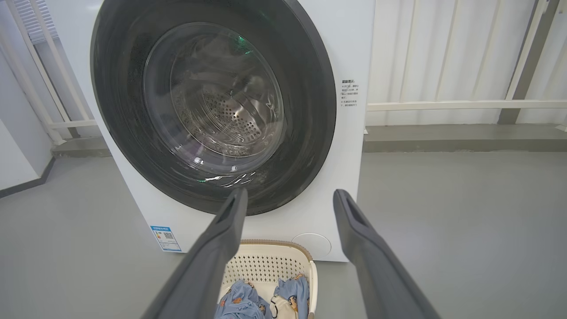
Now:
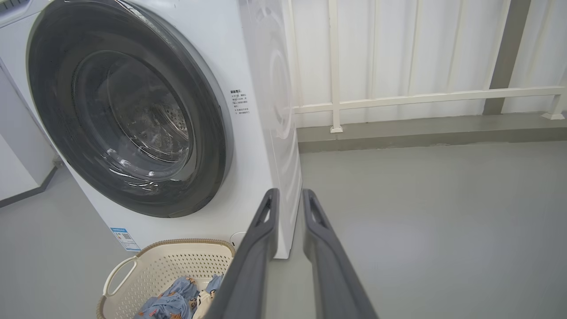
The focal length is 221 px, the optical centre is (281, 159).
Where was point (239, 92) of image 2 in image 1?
[351, 82]
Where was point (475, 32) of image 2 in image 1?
[503, 45]
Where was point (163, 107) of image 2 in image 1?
[242, 94]
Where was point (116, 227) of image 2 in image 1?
[158, 226]
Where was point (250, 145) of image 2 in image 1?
[346, 140]
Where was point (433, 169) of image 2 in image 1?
[463, 173]
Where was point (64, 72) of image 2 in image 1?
[139, 44]
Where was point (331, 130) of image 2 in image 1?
hidden
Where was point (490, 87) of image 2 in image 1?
[513, 97]
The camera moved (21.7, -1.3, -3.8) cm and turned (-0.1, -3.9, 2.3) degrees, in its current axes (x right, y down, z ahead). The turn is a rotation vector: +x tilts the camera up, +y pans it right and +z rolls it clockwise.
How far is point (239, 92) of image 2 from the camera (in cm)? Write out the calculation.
Same point in image 1: (351, 82)
Lens distortion: small
With the camera's turn undone = (351, 82) rotated by (0.1, 3.9, -2.3) degrees = (365, 77)
Disparity in x = 365 - 239 = 126 px
Pixels from centre = 365 - 281 = 84 px
Depth = (focal length * move right - pixels from centre * move ahead) / disparity = (221 * 21.7 - 84 * (-3.8)) / 126 = (4795.7 - (-319.2)) / 126 = 5114.9 / 126 = 40.6 cm
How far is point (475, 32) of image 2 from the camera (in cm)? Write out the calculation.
Same point in image 1: (503, 45)
Lens distortion: too large to triangulate
Estimated depth ≈ 92.4 cm
